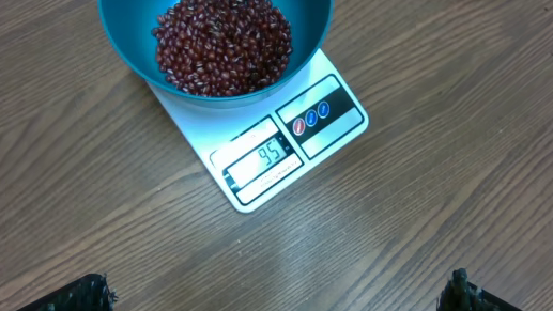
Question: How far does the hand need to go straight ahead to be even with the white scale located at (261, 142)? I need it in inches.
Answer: Approx. 8.8 in.

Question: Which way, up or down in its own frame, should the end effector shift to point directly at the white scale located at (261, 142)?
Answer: Move the gripper down.

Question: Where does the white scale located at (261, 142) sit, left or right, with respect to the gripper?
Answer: Left, I think.

